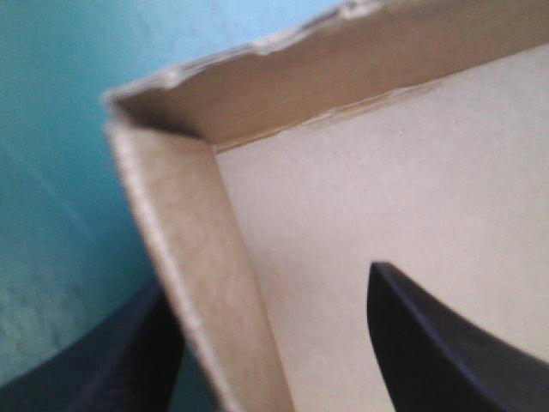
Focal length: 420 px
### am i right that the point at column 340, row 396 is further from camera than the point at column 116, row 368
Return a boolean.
true

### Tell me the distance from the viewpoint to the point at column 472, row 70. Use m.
Seen from the camera, the point at column 472, row 70 lies at a depth of 0.176m.

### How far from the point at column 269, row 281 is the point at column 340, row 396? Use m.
The vector from the point at column 340, row 396 to the point at column 269, row 281 has a length of 0.056m.

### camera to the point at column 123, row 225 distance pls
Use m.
Seen from the camera, the point at column 123, row 225 lies at a depth of 0.159m.

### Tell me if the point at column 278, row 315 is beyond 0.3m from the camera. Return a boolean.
false

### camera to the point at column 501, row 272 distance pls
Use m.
Relative to the camera, the point at column 501, row 272 sits at a depth of 0.181m.

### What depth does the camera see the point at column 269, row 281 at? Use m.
The point at column 269, row 281 lies at roughly 0.166m from the camera.

